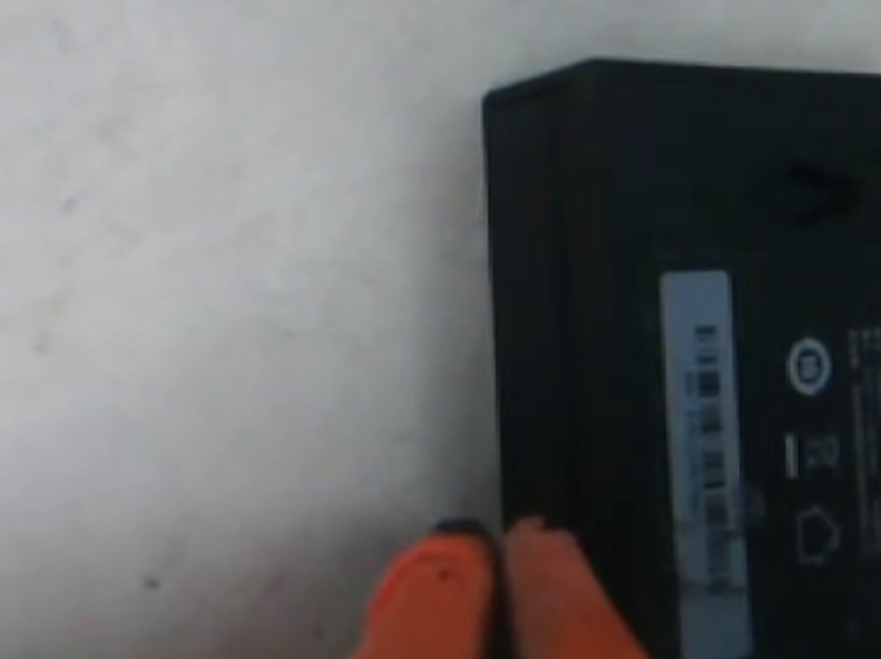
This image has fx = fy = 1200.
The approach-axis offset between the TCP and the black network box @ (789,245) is 2.1 cm.
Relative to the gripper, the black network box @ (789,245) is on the right.
